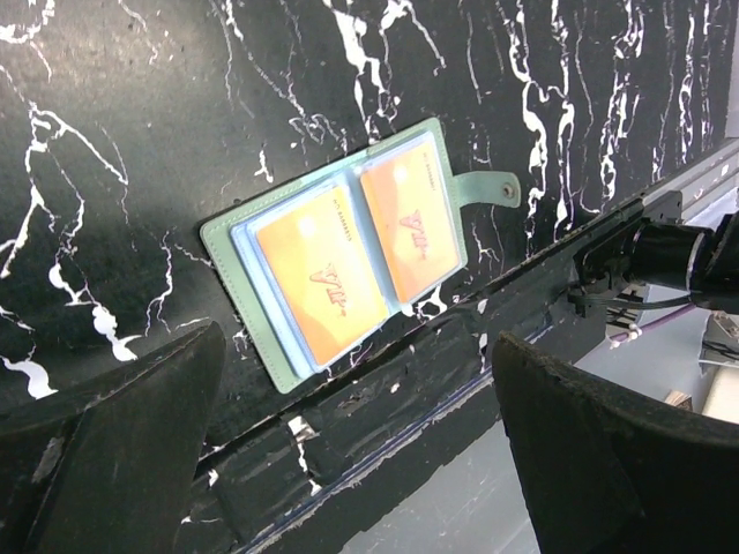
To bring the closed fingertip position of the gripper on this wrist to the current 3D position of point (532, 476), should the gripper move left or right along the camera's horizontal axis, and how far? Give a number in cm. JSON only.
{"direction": "right", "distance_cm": 4.5}

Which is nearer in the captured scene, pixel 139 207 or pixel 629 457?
pixel 629 457

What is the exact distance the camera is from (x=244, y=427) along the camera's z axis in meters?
0.25

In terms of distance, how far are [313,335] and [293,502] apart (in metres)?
0.12

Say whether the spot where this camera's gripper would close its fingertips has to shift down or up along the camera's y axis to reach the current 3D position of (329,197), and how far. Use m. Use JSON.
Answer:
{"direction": "up", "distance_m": 0.062}

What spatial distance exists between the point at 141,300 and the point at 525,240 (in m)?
0.28

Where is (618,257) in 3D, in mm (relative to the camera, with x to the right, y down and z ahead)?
(251, -22, 438)

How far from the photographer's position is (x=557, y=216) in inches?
14.89

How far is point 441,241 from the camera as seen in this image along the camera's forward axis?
29.1 cm

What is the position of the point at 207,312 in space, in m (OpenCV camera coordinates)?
(-0.075, 0.016, 0.222)

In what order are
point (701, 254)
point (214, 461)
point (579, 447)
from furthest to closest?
point (701, 254) > point (214, 461) > point (579, 447)

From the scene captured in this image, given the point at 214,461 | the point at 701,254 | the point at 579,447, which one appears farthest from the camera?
the point at 701,254

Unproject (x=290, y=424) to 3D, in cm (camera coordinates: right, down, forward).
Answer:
(-4.2, 8.6, 27.0)

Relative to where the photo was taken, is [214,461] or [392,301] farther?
[392,301]

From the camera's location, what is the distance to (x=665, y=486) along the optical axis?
0.06 meters

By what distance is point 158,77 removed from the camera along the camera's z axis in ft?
0.62

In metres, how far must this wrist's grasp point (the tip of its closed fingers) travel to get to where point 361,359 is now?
0.14

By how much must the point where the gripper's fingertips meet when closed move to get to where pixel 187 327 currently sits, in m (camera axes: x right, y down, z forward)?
(-0.082, 0.004, 0.068)

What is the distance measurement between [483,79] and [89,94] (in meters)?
0.23

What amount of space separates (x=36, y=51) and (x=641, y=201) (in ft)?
1.65

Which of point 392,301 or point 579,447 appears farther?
point 392,301

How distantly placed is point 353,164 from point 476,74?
0.377 ft

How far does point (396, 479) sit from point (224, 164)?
24.8 centimetres

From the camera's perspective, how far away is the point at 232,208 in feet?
0.72

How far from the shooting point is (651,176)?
1.522 ft

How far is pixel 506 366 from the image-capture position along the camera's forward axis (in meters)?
0.13

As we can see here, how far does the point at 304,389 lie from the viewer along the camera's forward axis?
265mm
